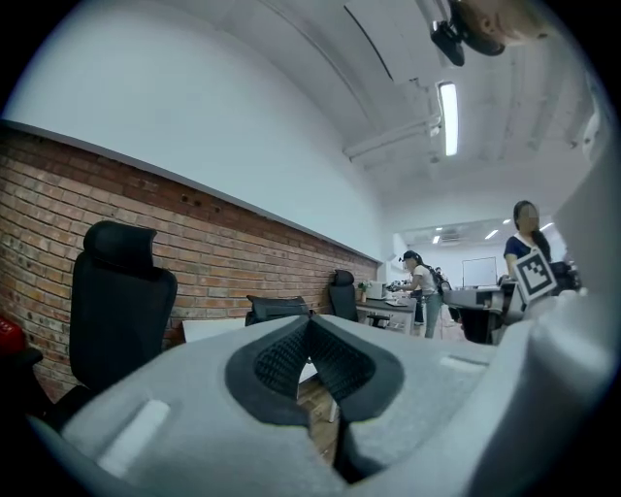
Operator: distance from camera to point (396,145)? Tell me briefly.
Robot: Point (396,145) has a depth from the camera of 61.1 in.
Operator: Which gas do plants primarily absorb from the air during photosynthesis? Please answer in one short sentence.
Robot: Plants primarily absorb carbon dioxide.
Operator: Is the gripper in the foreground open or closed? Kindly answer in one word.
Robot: Open
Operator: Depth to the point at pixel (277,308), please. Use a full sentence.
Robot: The point at pixel (277,308) lies at roughly 24.5 in from the camera.
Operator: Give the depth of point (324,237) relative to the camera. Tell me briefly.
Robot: The camera sees point (324,237) at a depth of 53.2 in.
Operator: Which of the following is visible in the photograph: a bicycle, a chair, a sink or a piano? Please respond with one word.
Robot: Chair
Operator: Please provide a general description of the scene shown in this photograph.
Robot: The photograph shows an indoor workspace seen through a wide, fisheye-like lens, with a brick wall below a plain white upper wall and black chairs placed along it. Two people are visible in the background on the right, near desks and equipment. A pale device with dark, textured jaws occupies the foreground.
